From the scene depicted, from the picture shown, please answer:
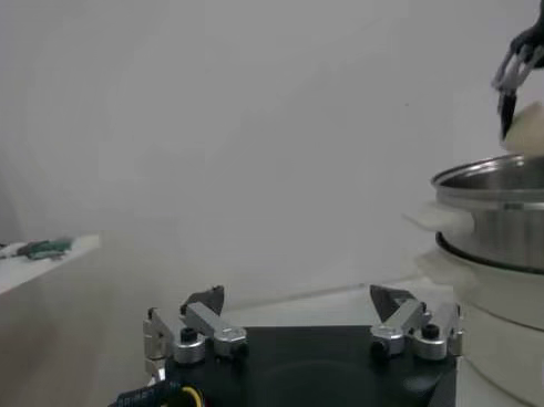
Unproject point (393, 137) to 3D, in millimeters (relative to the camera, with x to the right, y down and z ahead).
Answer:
(223, -120, 662)

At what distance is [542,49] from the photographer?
0.381 metres

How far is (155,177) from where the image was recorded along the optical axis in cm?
69.2

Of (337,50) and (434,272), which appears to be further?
(337,50)

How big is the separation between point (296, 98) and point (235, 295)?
0.395m

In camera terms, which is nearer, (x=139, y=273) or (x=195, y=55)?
(x=195, y=55)

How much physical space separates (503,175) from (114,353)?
2.546ft

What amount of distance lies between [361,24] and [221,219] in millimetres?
432

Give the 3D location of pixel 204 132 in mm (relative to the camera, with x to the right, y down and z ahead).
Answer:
(-124, -131, 674)

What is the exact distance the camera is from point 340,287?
27.91 inches

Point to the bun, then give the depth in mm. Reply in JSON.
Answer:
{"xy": [539, 127], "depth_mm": 410}

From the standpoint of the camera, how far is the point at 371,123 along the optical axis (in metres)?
0.659

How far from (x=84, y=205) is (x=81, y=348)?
0.305 metres

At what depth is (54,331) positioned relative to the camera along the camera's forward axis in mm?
752

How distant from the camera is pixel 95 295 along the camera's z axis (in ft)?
2.414

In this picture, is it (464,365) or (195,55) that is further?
(195,55)

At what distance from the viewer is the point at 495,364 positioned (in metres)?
0.359

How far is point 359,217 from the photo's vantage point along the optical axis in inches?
27.10
